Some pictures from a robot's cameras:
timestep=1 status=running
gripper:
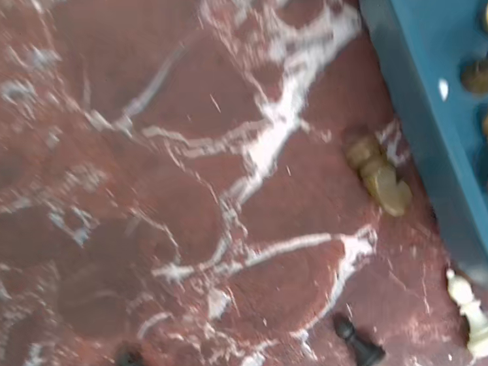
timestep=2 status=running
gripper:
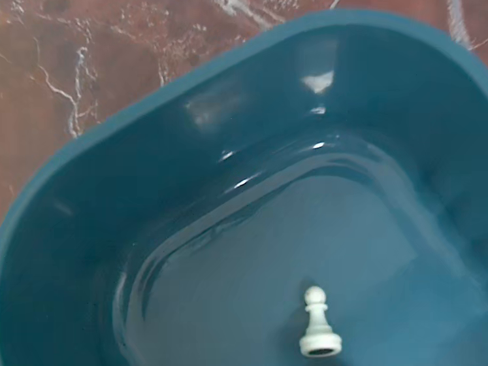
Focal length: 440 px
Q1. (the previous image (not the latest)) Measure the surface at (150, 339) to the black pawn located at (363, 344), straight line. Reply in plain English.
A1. The real-world distance between the surface at (150, 339) and the black pawn located at (363, 344) is approximately 10.2 centimetres.

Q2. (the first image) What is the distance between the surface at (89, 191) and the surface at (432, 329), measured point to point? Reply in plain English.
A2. In the real scene, the surface at (89, 191) and the surface at (432, 329) are separated by 18.2 centimetres, point to point.

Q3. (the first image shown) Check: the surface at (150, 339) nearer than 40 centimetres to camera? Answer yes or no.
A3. yes

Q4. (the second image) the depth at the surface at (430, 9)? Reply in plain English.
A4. The photo places the surface at (430, 9) at a depth of 21.6 centimetres.

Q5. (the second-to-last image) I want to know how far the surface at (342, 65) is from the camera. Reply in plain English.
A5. From the lens, the surface at (342, 65) is about 23.1 centimetres away.

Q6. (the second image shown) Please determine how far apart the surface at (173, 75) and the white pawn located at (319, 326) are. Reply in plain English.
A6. The vector from the surface at (173, 75) to the white pawn located at (319, 326) has a length of 13.3 centimetres.

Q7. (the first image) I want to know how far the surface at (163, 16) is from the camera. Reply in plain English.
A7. From where the picture was taken, the surface at (163, 16) is about 23.9 centimetres away.

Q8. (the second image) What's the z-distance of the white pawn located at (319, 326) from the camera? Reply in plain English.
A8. The depth of the white pawn located at (319, 326) is 16.5 centimetres.

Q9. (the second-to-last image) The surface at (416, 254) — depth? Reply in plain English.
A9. Judging by eye, the surface at (416, 254) is 21.3 centimetres from the camera.

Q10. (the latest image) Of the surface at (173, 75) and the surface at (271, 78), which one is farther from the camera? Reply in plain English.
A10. Of the surface at (271, 78) and the surface at (173, 75), the one with the larger depth is the surface at (173, 75).

